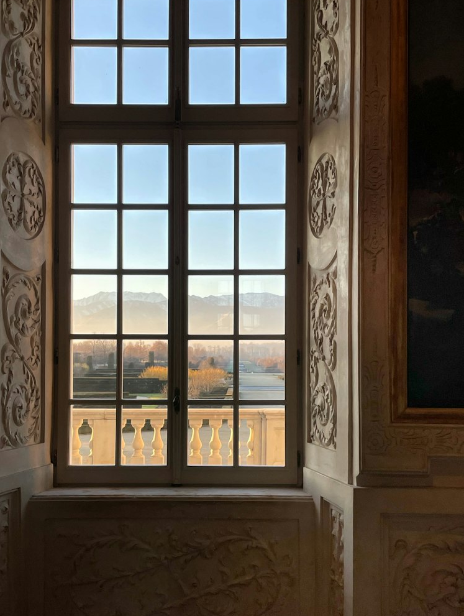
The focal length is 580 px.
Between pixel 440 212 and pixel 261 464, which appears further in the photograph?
pixel 261 464

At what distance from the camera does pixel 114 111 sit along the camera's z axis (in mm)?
3318

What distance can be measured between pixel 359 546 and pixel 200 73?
2.62m

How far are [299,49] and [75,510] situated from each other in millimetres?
2757

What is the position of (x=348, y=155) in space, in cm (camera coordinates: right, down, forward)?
(55, -72, 274)

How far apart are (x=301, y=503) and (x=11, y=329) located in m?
1.70

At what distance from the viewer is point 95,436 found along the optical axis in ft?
10.7

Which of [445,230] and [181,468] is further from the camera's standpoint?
[181,468]

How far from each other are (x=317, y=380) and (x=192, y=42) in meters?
2.01

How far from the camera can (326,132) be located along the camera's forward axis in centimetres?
298

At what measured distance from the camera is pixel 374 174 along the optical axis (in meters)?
2.65

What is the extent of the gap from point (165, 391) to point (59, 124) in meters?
1.62

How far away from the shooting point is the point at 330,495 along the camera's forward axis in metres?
2.82

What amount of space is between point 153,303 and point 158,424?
26.7 inches

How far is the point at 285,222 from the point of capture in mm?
3256

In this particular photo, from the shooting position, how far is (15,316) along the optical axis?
2967 millimetres

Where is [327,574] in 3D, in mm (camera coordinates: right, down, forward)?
(470, 1317, 2853)

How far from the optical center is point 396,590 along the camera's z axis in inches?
102

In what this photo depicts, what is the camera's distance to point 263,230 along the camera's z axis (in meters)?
3.27

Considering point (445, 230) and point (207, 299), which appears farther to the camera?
point (207, 299)

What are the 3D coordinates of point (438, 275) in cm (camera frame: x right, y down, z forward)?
(94, -15, 263)
